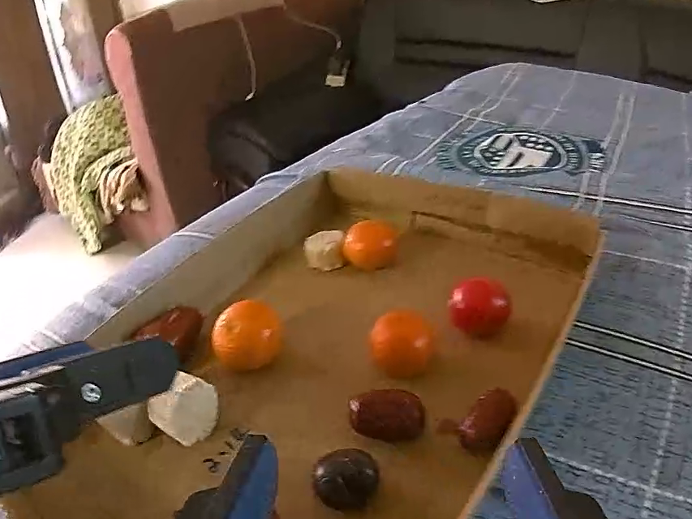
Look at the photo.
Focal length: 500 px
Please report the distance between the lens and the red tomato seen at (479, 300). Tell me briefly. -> The red tomato seen at (479, 300) appears at a camera distance of 242 mm.
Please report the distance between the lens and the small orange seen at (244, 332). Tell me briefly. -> The small orange seen at (244, 332) appears at a camera distance of 233 mm.
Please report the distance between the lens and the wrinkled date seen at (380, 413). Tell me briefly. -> The wrinkled date seen at (380, 413) appears at a camera distance of 202 mm.
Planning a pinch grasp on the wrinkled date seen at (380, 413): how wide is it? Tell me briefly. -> The wrinkled date seen at (380, 413) is approximately 22 mm in width.
